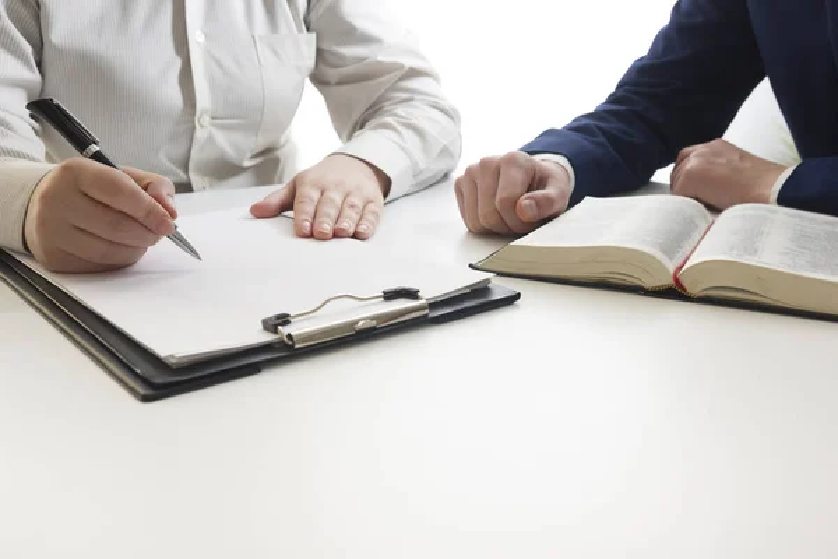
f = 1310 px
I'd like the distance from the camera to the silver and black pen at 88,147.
33.7 inches.
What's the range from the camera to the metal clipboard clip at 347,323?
28.4 inches.
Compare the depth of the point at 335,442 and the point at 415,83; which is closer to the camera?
The point at 335,442.
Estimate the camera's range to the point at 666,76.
49.4 inches.
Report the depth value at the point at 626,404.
26.4 inches.
